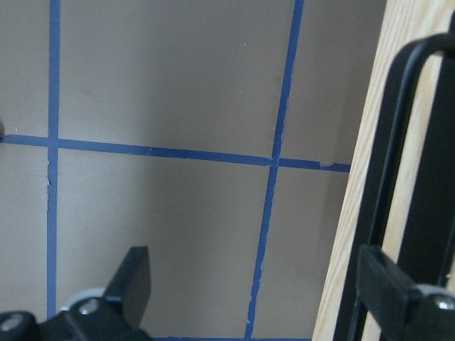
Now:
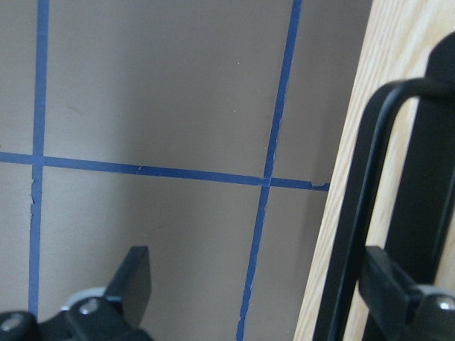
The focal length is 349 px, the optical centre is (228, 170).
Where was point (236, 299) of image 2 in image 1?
[247, 279]
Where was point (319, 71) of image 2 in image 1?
[325, 50]
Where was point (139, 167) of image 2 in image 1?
[150, 149]
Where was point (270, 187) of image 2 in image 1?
[278, 168]
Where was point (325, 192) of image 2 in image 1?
[333, 171]
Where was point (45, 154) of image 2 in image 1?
[59, 136]
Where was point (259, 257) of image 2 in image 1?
[269, 237]
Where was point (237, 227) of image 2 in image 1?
[246, 207]
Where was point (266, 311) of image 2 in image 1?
[276, 291]
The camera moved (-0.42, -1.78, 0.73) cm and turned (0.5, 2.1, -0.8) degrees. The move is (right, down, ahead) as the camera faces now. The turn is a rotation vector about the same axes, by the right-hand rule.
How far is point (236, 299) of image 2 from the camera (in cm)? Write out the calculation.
In image 1: (247, 279)
Lens distortion: small
Corrected for the turn = (247, 279) rotated by (-0.5, -2.1, 0.8) degrees = (233, 282)
Parallax in y = 282 − 299 = -17 px
Pixels from centre = 282 − 170 = 112 px
Depth = (focal length × move down − pixels from centre × move ahead) ÷ parallax = (349 × (-1.78) − 112 × 0.73) ÷ (-17) = (-621.22 − 81.76) ÷ (-17) = -702.98 ÷ (-17) = 41.4 cm
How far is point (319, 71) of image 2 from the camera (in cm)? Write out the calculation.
In image 1: (325, 50)
Lens distortion: small
Corrected for the turn = (325, 50) rotated by (-0.5, -2.1, 0.8) degrees = (313, 56)
Parallax in y = 56 − 71 = -15 px
Pixels from centre = 56 − 170 = -114 px
Depth = (focal length × move down − pixels from centre × move ahead) ÷ parallax = (349 × (-1.78) − (-114) × 0.73) ÷ (-15) = (-621.22 − (-83.22)) ÷ (-15) = -538 ÷ (-15) = 35.9 cm
